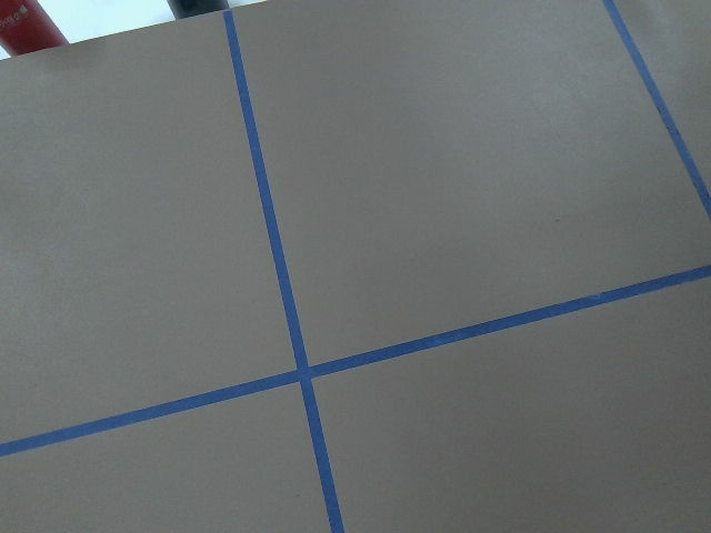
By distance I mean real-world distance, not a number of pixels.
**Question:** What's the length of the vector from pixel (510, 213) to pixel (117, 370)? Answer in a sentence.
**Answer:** That's roughly 0.38 metres.

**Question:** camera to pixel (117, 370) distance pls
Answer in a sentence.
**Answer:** I'd say 0.45 metres.

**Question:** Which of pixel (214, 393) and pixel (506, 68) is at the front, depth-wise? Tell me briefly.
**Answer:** pixel (214, 393)

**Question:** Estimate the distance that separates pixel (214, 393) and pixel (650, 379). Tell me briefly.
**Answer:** Estimated: 0.37 metres.

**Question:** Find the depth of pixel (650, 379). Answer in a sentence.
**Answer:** It's about 0.44 metres away.

